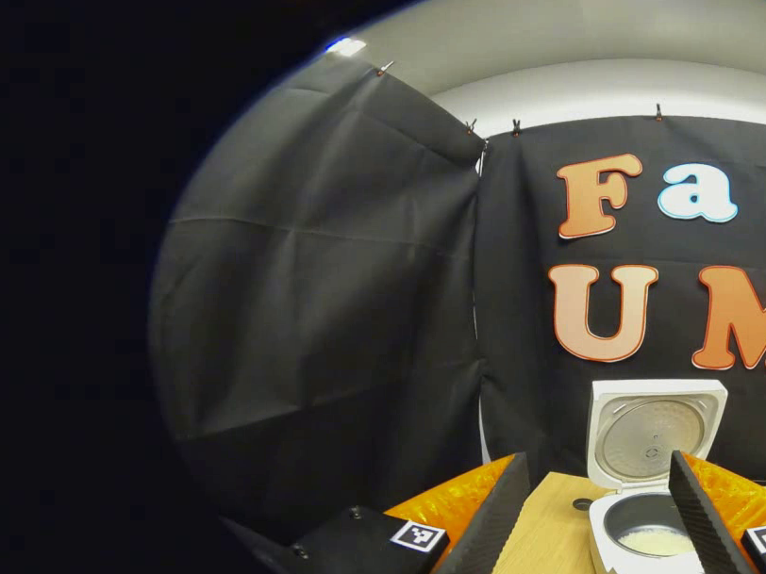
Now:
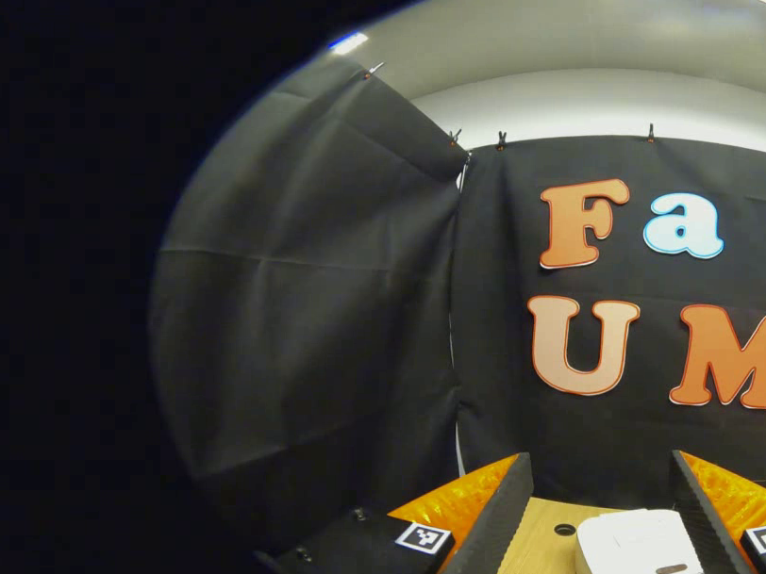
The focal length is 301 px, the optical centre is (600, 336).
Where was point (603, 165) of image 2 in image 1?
[614, 142]
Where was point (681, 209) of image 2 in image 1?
[693, 178]
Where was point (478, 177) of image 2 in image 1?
[496, 162]
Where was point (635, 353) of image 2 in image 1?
[655, 317]
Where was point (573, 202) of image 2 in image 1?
[588, 176]
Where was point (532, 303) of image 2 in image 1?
[552, 273]
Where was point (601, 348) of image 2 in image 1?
[621, 312]
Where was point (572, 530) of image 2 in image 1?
[588, 506]
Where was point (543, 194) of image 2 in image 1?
[559, 172]
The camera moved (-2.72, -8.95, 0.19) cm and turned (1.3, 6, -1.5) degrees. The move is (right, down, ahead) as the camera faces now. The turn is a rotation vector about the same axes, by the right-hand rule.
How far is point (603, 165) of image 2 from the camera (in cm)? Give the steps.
Match in image 1: (614, 142)
Lens distortion: too large to triangulate
Depth by eye ≈ 83.0 cm
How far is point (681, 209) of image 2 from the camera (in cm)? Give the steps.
Match in image 1: (693, 178)
Lens distortion: too large to triangulate
Depth by eye ≈ 79.9 cm
